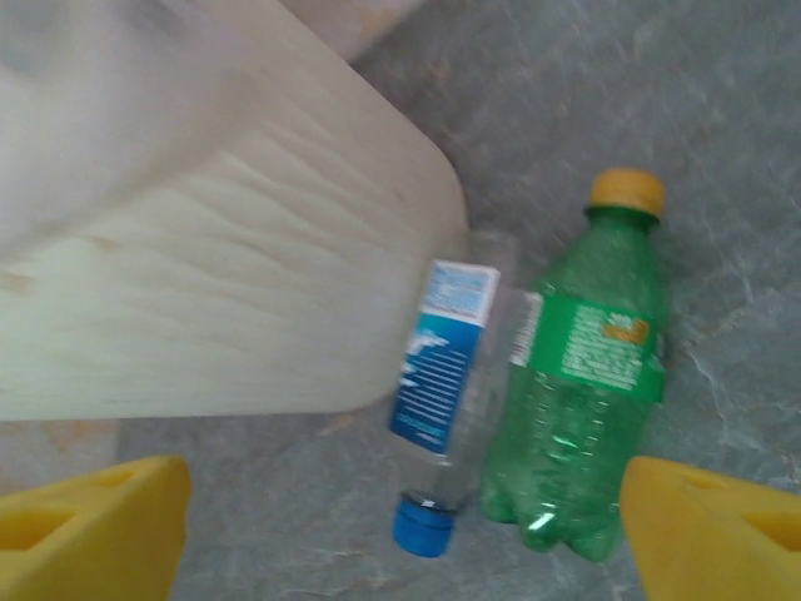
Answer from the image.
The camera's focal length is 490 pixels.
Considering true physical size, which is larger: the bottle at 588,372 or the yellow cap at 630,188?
The bottle
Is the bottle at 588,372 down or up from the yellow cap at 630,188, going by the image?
Down
